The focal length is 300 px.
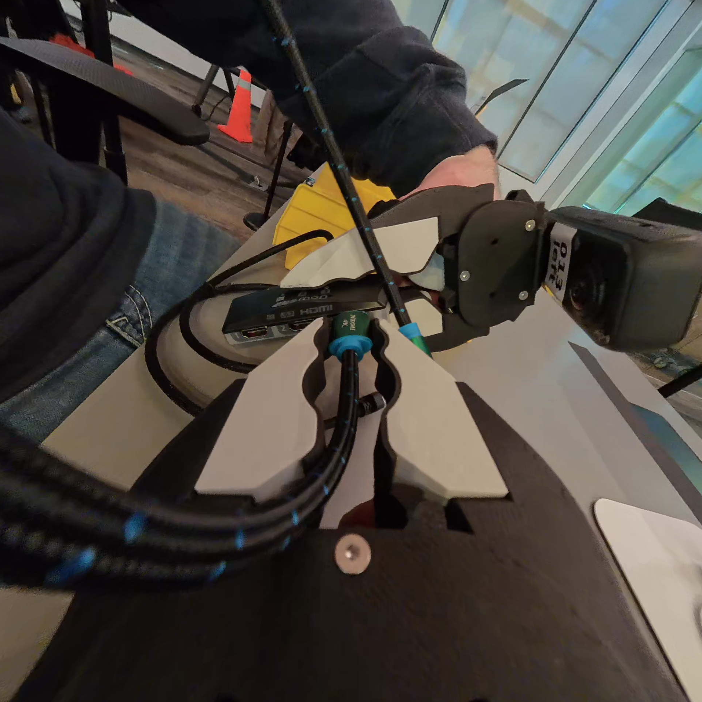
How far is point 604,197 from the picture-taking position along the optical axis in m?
4.313

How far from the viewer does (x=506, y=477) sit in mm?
66

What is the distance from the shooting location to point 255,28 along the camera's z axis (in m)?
0.228

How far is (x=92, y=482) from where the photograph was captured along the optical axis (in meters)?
0.048

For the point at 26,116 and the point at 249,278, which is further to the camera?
the point at 26,116

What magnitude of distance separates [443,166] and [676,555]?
1.291 ft

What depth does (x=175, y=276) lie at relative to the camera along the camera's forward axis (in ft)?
0.985

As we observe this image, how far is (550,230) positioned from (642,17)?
19.350ft

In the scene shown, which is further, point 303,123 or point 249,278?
point 249,278

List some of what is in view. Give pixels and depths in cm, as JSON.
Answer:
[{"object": "orange cone", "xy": [240, 109], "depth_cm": 286.3}, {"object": "white table", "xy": [533, 399], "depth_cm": 37.0}, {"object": "green HDMI plug", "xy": [349, 323], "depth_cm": 13.6}, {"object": "black HDMI switch", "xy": [303, 308], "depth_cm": 15.8}, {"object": "white sheet", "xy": [655, 570], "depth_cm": 24.6}]

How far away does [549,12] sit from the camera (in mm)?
3419

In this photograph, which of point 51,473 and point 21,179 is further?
point 21,179

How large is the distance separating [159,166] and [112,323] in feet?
7.826

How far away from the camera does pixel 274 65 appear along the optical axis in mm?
244

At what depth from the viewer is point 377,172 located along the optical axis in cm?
24.6

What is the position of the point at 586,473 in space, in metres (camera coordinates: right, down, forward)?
(0.246, 0.128, 0.307)

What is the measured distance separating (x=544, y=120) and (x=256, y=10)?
5519 millimetres

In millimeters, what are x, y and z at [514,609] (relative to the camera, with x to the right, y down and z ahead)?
(24, 38, 44)
